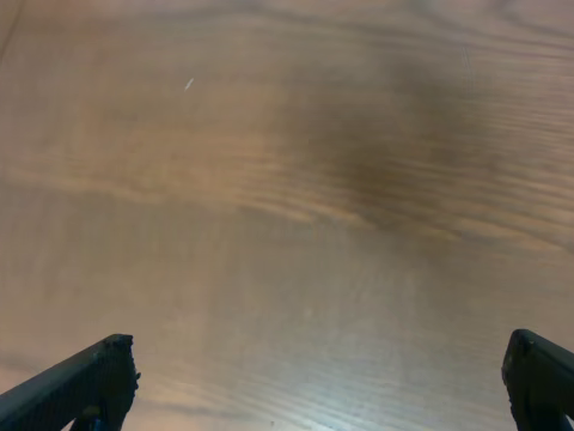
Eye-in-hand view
[INFO] dist the surface at (551, 334) to the surface at (492, 407): 7.7 cm.
[INFO] lens-to-surface at (512, 289) distance: 31.6 cm.
[INFO] lens-to-surface at (492, 407) distance: 29.8 cm.
[INFO] the surface at (330, 25) observed depth: 42.8 cm.
[INFO] farthest of the surface at (470, 97) and the surface at (551, 334): The surface at (470, 97).
